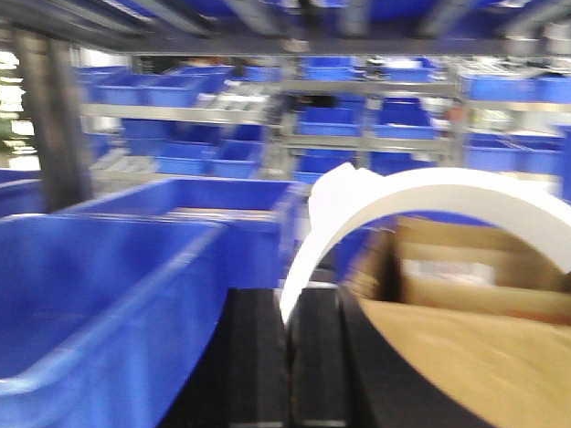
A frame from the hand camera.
Prompt: Ranking point 206,203 and point 469,344 by distance from the camera, which comes out farther? Tell me briefly.
Response: Point 206,203, by depth.

Prompt: Ranking point 256,198 and point 103,405 by distance from the camera, which comes out farther? Tell me briefly.
Response: Point 256,198, by depth.

Prompt: Ranking point 99,404 and point 394,37 by distance from the camera, which comes out farther? Tell me briefly.
Response: Point 394,37, by depth.

Prompt: Let me know the depth of point 259,373. In cm, please. Tell me briefly.
Response: 8.3 centimetres, roughly.

Prompt: What's the distance between point 103,405 and point 256,198 (cm)? Tell me briefly.
Response: approx 82.4 centimetres

